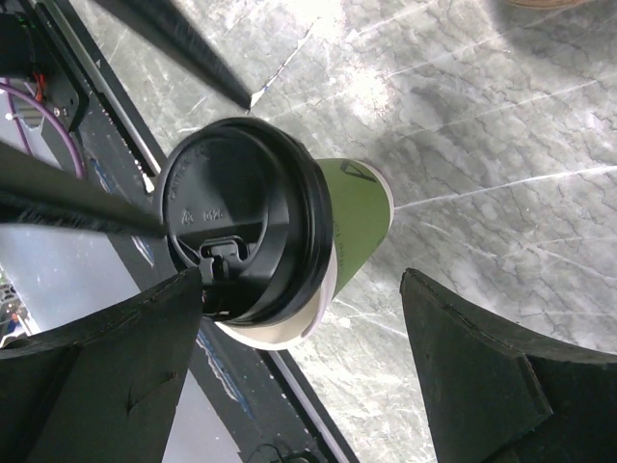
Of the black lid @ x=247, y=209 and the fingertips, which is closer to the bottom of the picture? The fingertips are closer to the bottom edge than the black lid @ x=247, y=209.
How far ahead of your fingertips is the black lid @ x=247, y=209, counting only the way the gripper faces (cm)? Looks like 1.2 centimeters.
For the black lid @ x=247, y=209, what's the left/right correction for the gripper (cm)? 1.9 centimeters left, approximately.
